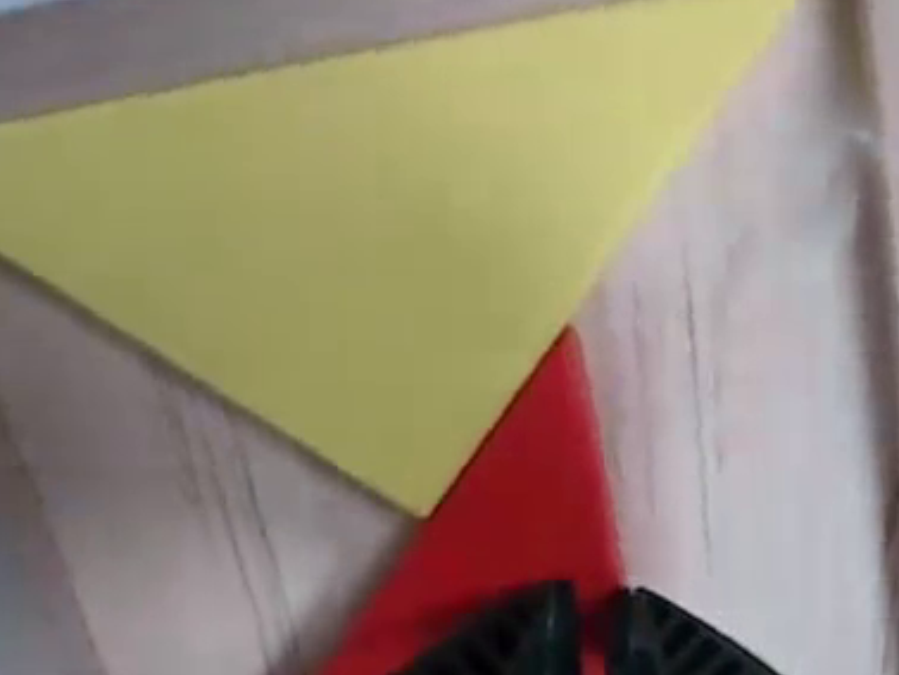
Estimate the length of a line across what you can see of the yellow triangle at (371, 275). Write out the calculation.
Actual size: about 5.4 cm
Opposite edges: (330, 59), (418, 514)
Size in pixels = sqrt((418 - 330)^2 + (514 - 59)^2) = 463 px
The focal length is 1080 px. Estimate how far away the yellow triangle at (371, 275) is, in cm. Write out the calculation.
Distance from the camera = focal length * actual size / size in pixels = 1080 * 5.4 / 463 = 12.6 cm
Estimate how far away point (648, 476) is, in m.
0.140
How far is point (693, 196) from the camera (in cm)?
12.7
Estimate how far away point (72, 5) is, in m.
0.120
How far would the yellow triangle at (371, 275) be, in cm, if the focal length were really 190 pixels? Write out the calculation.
Distance from the camera = focal length * actual size / size in pixels = 190 * 5.4 / 463 = 2.2 cm
